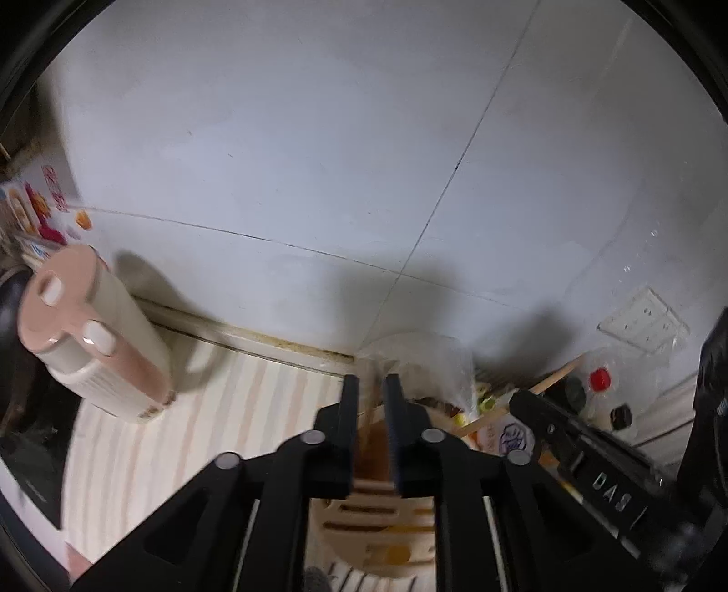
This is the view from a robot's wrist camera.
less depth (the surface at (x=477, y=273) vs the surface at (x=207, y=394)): the surface at (x=477, y=273)
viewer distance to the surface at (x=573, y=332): 10.9 inches
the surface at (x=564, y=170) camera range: 5.2 inches
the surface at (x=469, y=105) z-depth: 4.6 inches
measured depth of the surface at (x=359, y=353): 14.5 inches
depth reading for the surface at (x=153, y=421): 11.4 inches
